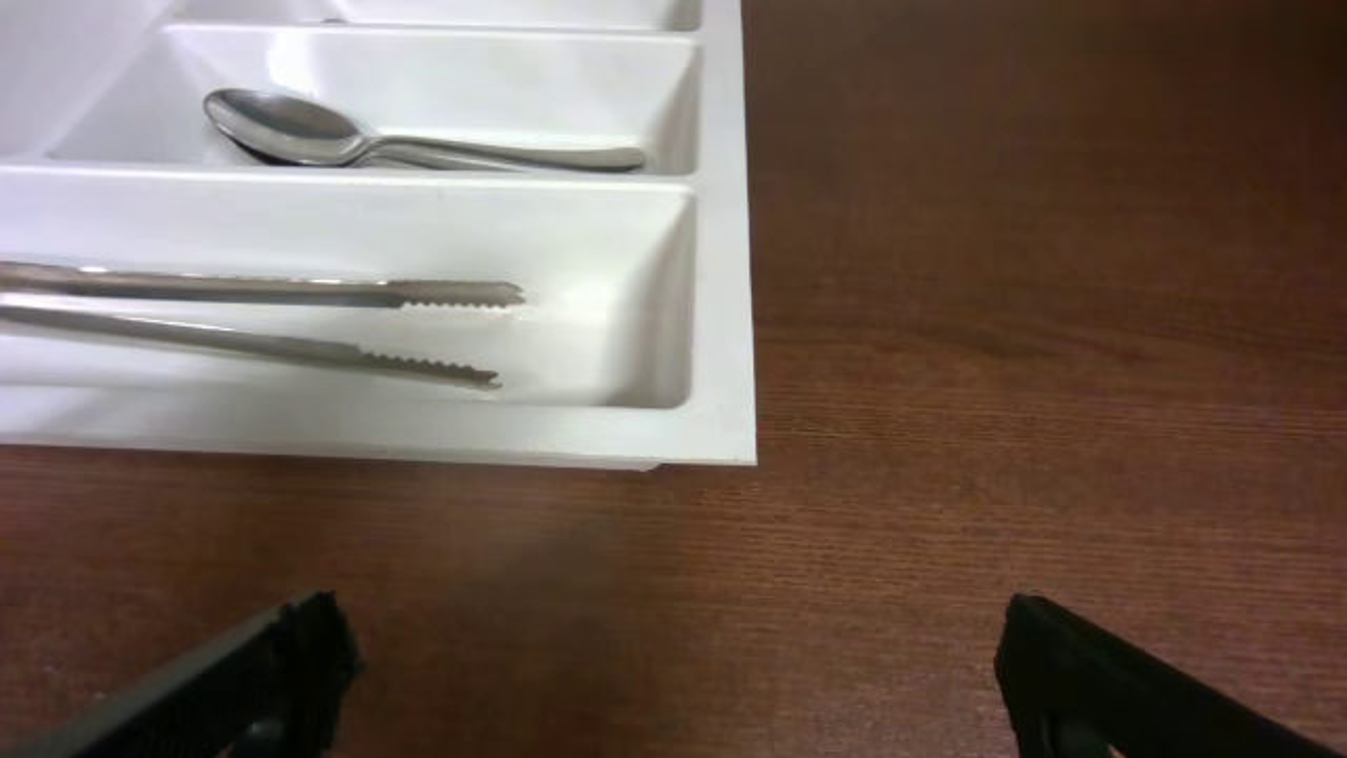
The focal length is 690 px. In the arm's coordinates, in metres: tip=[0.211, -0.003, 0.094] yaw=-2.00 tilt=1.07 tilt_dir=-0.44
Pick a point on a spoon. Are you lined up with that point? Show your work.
Spoon: pixel (400, 148)
Going straight down, the gripper lands at: (661, 750)
Offset right in the image: about -0.122 m
Offset up in the image: about 0.241 m
Image right, in the arm's axes = (cos(yaw), sin(yaw)) = (cos(-2.00), sin(-2.00)) = (-0.416, -0.909)
Image up, in the arm's axes = (-sin(yaw), cos(yaw)) = (0.909, -0.416)
Move = offset right * image right + offset up * image up = -0.122 * (-0.416, -0.909) + 0.241 * (0.909, -0.416) = (0.270, 0.011) m
Goal = tip + move = (0.211, -0.003) + (0.270, 0.011) = (0.481, 0.008) m
Distance to move = sqrt(0.270^2 + 0.011^2) = 0.270 m
Lined up (within 0.02 m)? 0.270 >= 0.02, so no
